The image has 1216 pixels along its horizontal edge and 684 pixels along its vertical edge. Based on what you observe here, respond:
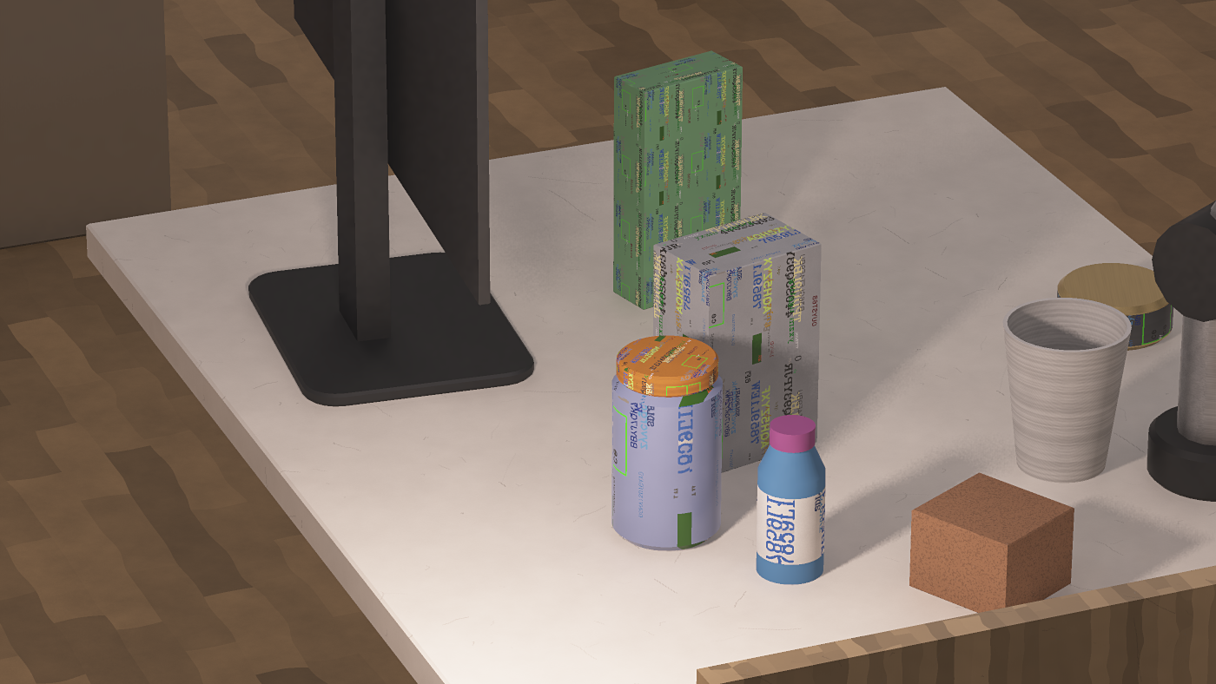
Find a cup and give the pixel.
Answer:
[1064, 384]

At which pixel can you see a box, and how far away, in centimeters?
(747,321), 352.4 centimeters

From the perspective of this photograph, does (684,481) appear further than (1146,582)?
Yes

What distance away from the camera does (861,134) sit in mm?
4100

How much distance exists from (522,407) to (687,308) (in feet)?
0.618

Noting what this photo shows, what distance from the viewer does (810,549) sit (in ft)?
11.177

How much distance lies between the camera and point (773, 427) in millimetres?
3385

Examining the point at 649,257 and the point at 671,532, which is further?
the point at 649,257

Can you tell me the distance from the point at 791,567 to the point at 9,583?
1500 millimetres

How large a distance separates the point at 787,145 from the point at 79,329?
1.354 metres

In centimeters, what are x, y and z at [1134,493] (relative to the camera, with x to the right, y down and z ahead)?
(36.1, 10.4, 353.5)

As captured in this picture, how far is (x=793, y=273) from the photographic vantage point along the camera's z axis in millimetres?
3533

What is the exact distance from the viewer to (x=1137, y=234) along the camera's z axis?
5.461 m

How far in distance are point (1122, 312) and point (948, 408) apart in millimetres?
163

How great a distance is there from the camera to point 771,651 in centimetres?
333.1

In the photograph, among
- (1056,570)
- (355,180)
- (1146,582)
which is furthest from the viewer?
(355,180)

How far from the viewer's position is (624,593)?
3.403m

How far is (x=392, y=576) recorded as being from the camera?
3423mm

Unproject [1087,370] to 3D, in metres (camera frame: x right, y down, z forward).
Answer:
(0.325, 0.019, 3.501)
